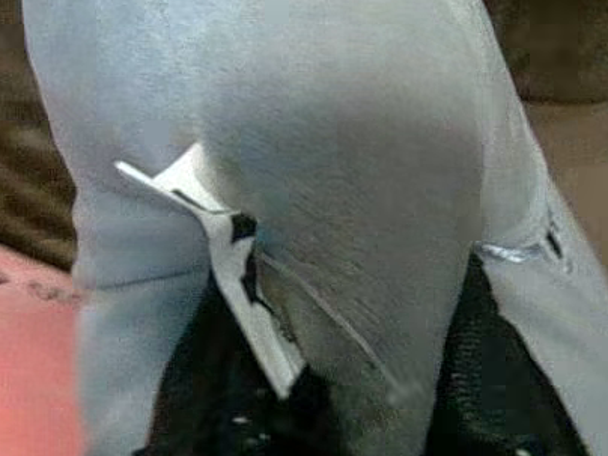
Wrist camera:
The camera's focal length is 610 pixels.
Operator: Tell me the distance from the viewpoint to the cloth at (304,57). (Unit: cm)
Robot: roughly 7cm
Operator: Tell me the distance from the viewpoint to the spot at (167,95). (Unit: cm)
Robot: roughly 8cm
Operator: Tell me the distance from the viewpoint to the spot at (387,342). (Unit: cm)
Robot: roughly 6cm
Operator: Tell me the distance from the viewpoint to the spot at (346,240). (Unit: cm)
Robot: roughly 6cm
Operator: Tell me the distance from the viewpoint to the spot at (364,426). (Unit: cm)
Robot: roughly 6cm
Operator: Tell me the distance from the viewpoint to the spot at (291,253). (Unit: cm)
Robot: roughly 7cm
